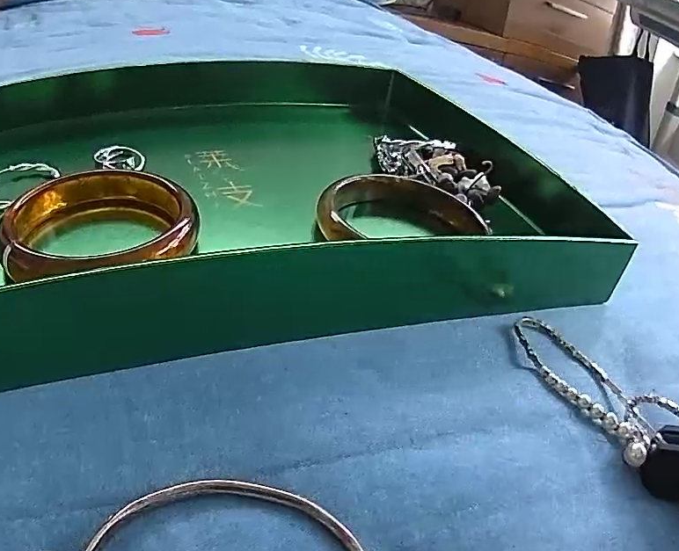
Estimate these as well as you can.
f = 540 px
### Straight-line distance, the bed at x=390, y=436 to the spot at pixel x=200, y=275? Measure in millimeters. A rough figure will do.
It comes to 67 mm.

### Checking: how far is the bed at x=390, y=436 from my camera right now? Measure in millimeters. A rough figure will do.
That's 143 mm.

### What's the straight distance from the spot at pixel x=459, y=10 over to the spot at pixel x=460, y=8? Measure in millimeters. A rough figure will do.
Around 8 mm.

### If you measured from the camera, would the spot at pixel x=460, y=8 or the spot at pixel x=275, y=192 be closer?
The spot at pixel x=275, y=192.

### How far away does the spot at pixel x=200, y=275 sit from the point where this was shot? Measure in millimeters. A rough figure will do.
Maybe 138 mm.

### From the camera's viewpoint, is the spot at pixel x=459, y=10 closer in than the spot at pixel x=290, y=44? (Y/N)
N

